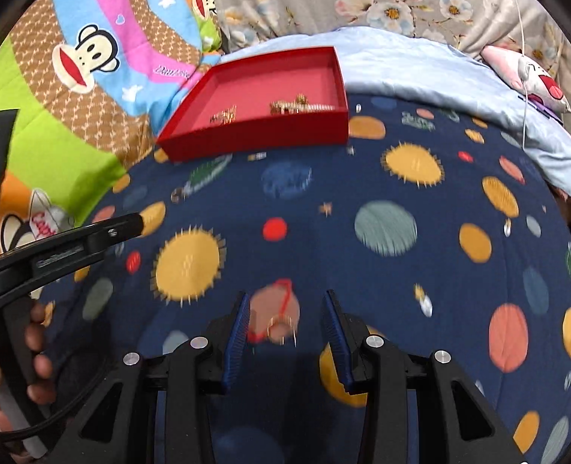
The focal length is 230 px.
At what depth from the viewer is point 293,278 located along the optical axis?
15.4 cm

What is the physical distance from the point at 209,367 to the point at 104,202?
338 mm

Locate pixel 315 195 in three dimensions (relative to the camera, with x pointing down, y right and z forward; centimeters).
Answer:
(-3.2, 2.6, 19.9)

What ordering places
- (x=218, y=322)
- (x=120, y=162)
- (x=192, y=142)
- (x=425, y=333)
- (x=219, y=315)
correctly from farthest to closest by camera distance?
(x=120, y=162) > (x=192, y=142) > (x=219, y=315) > (x=425, y=333) > (x=218, y=322)

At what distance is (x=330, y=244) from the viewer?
0.167 meters

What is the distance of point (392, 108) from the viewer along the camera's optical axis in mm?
300

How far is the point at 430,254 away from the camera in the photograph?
0.144 meters

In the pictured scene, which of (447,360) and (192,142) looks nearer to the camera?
(447,360)

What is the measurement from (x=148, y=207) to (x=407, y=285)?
0.883ft

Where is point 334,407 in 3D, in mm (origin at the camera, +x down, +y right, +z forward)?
(95, 27, 98)

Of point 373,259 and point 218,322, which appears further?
point 373,259

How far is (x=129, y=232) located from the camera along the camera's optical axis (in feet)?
0.459

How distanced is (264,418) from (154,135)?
495 mm

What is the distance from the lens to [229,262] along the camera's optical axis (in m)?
0.171

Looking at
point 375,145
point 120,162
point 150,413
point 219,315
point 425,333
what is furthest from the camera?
point 120,162

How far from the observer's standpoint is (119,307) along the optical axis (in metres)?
0.159

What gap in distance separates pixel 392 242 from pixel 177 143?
0.874ft

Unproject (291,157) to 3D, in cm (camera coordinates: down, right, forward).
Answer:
(-8.0, 0.7, 24.1)

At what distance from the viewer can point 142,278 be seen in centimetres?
17.5

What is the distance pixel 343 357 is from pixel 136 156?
45.9cm

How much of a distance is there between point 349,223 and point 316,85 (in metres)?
0.280

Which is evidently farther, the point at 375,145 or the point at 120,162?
the point at 120,162

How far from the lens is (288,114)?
0.216m
